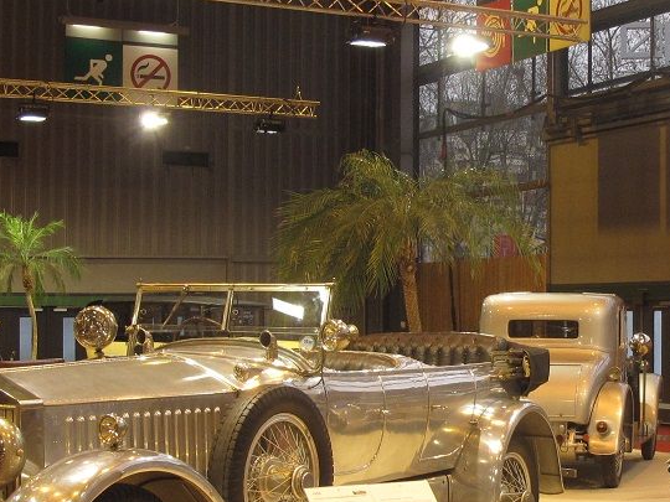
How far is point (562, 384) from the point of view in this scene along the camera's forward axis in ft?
38.3

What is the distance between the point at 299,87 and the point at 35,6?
17.5ft

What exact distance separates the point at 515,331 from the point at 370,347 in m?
3.54

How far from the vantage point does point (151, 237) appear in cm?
2701

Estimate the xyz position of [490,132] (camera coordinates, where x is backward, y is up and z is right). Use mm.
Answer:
(-24204, 2176, 2856)

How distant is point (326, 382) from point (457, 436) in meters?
1.30

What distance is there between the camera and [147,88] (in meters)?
24.1

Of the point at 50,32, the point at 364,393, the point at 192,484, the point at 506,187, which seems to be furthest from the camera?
the point at 50,32

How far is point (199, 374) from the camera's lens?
20.2 feet

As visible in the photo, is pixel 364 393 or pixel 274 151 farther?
pixel 274 151

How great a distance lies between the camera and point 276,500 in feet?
20.0

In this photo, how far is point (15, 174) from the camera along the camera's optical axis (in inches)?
1031

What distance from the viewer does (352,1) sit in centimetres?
1926

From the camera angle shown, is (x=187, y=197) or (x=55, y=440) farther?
(x=187, y=197)

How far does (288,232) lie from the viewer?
23.0 metres

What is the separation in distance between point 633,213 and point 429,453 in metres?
13.0

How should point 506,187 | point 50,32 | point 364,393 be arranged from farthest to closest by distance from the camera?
point 50,32, point 506,187, point 364,393

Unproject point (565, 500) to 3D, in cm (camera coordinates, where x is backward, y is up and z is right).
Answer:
(-1089, -209, 192)

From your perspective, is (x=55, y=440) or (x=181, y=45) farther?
(x=181, y=45)

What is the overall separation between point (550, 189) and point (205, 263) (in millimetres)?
8478

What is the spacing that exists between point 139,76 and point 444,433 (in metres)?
18.2

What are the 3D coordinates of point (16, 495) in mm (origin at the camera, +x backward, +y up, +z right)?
(-4919, -892, -1150)

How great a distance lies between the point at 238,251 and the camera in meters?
27.7
